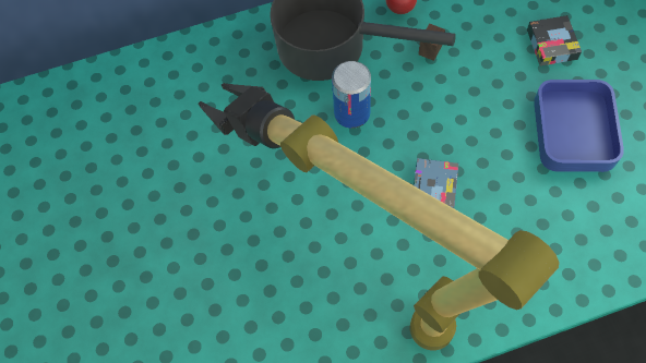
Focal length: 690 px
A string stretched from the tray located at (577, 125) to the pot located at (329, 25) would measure 0.50 metres.
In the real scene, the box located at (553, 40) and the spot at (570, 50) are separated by 0.04 metres, point to point.
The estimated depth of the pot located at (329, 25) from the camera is 1.34 metres.
